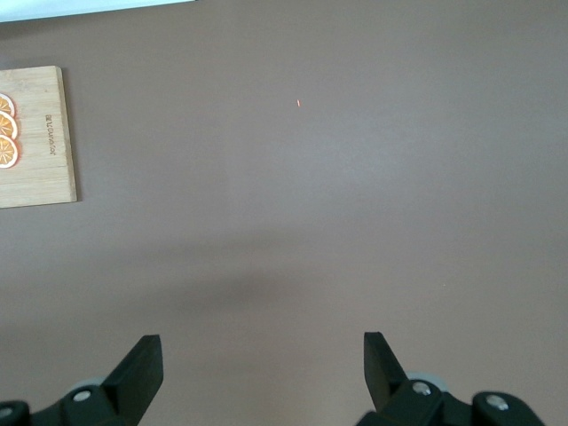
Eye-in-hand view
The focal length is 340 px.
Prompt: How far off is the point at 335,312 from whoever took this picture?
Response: 619 mm

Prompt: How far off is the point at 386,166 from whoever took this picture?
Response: 599 mm

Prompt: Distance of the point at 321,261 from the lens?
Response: 613 mm

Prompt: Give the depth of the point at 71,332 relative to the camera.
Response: 636 mm

